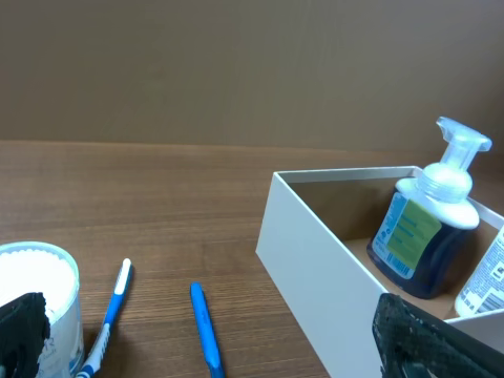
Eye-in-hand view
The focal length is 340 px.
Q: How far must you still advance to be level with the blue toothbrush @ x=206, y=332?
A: The blue toothbrush @ x=206, y=332: 12.3 cm.
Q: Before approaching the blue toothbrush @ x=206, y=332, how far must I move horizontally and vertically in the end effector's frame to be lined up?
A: It's 0.5 cm to the left and 15.0 cm down in the gripper's frame.
